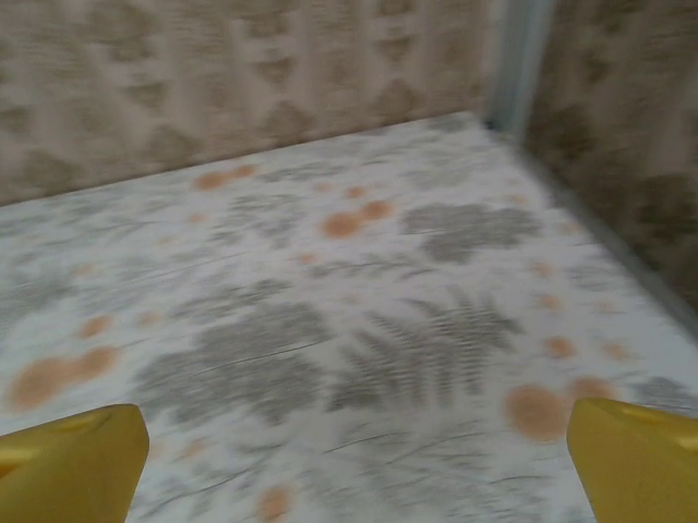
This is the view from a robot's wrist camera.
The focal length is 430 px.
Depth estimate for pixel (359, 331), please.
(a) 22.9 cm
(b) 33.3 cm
(b) 33.3 cm

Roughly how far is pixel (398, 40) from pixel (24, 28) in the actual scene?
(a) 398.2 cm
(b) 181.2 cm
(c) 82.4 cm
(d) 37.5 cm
(d) 37.5 cm

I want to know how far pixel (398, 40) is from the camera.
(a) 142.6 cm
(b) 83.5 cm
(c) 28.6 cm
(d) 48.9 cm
(d) 48.9 cm

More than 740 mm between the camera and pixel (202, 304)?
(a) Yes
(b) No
(b) No

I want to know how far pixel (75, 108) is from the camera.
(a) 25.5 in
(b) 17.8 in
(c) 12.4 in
(b) 17.8 in

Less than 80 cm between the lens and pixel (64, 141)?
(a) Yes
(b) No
(a) Yes

